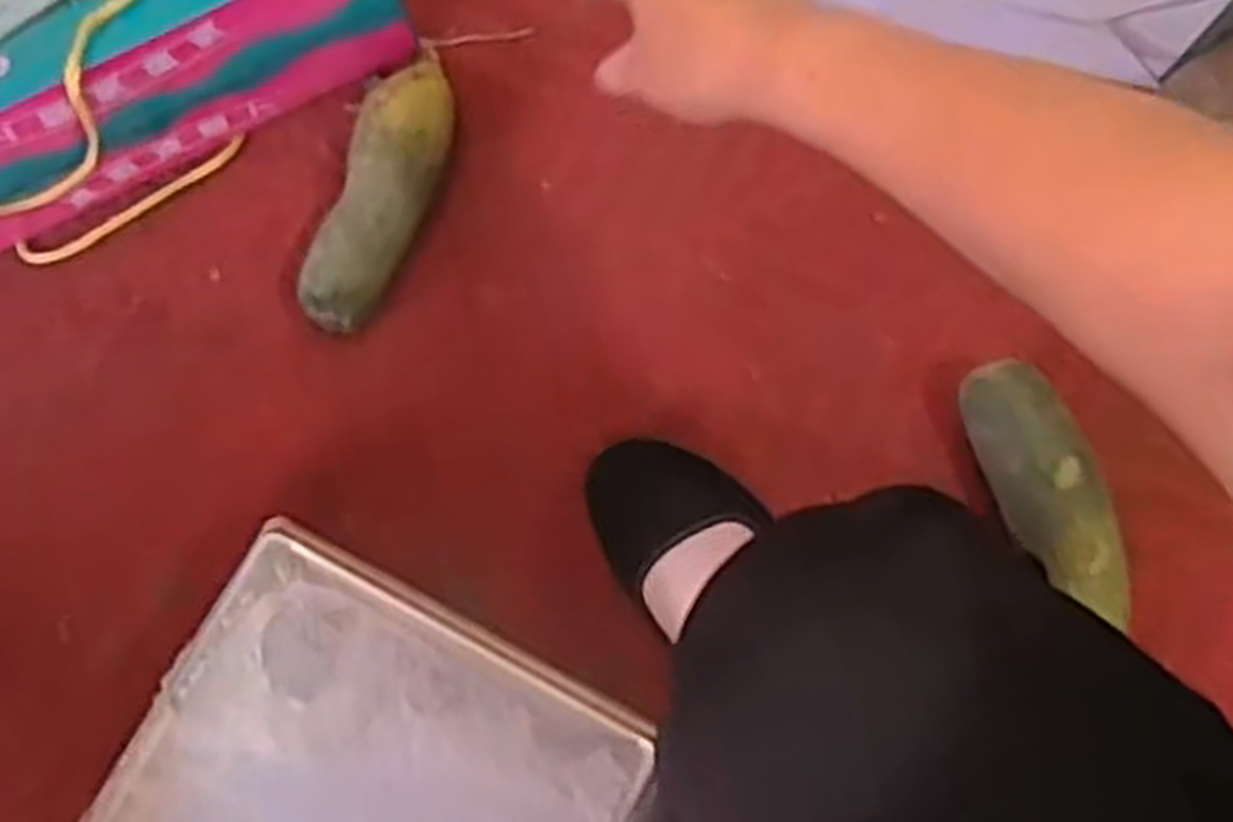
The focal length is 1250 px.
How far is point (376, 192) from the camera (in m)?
0.741
